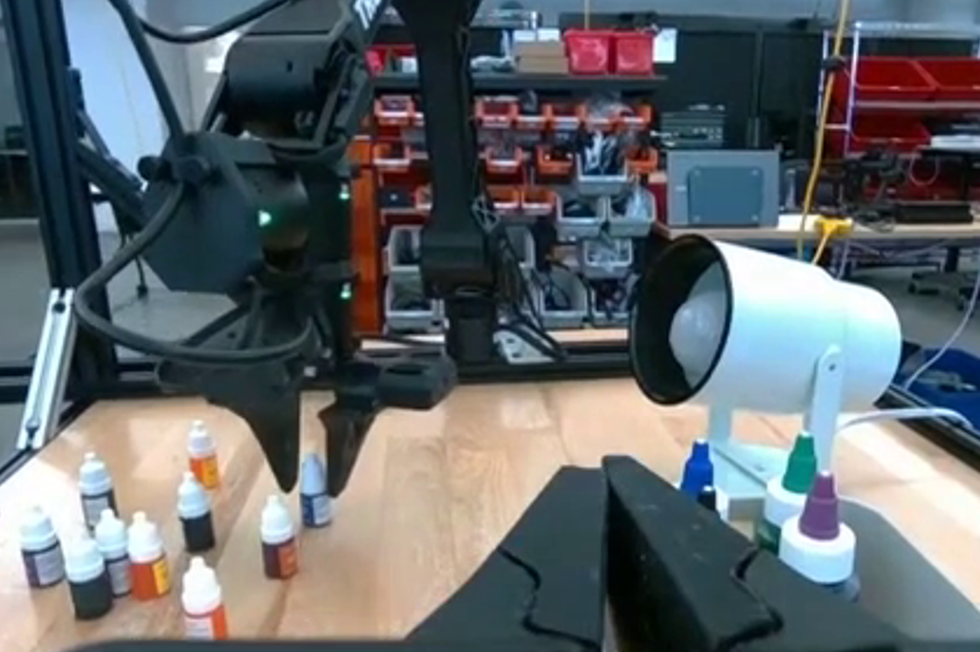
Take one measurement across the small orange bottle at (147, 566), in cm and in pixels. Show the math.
Actual size ≈ 5.0 cm
Endpoints: (141, 512), (152, 600)
Apparent size = √((152 − 141)² + (600 − 512)²) = 89 px
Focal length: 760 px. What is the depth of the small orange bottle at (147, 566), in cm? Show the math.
Depth = focal length × actual size / apparent size = 760 × 5.0 / 89 = 42.7 cm
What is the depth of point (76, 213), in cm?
66.3
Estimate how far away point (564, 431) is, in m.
0.64
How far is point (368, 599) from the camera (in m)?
0.42
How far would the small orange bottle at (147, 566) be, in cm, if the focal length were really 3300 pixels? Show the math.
Depth = focal length × actual size / apparent size = 3300 × 5.0 / 89 = 185.4 cm
